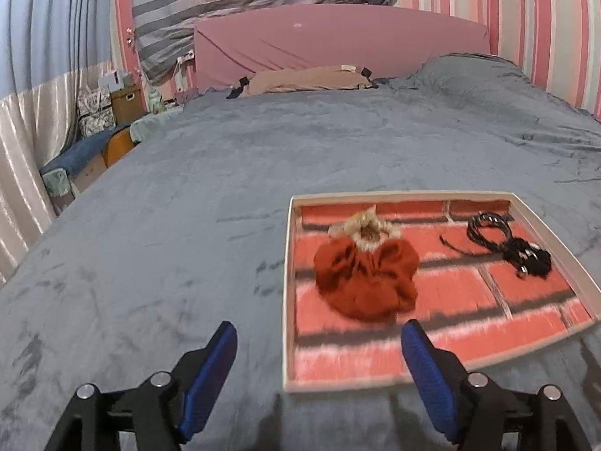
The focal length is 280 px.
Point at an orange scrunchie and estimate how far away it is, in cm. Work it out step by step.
Position in the image: (363, 285)
Opposite edges: (316, 277), (412, 281)
Size in the image = sqrt((412 - 316)^2 + (281 - 277)^2) = 96 px
Actual size ≈ 8.1 cm
Distance = focal length * actual size / size in the image = 280 * 8.1 / 96 = 23.6 cm
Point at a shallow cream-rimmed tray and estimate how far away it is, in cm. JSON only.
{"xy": [340, 355], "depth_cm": 21.0}
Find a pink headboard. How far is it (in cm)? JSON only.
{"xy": [391, 41], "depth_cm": 136.0}
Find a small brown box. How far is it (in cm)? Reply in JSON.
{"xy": [127, 107], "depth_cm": 147.6}
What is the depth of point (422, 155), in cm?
52.9
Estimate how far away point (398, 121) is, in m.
0.736
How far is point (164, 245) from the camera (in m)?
0.334
